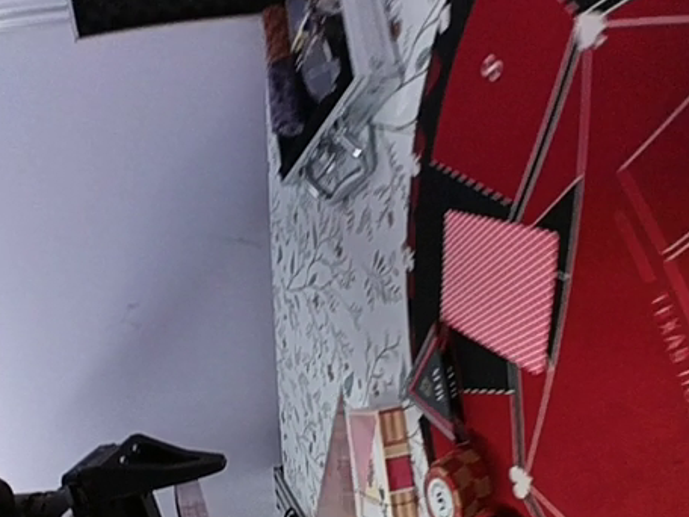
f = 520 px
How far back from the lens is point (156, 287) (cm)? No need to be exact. 71 cm.
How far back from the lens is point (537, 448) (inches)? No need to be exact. 8 in.
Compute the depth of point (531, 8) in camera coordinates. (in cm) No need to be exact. 20 cm.
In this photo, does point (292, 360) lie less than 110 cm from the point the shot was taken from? Yes.
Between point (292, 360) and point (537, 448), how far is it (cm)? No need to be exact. 45 cm.
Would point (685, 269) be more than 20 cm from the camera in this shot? No.
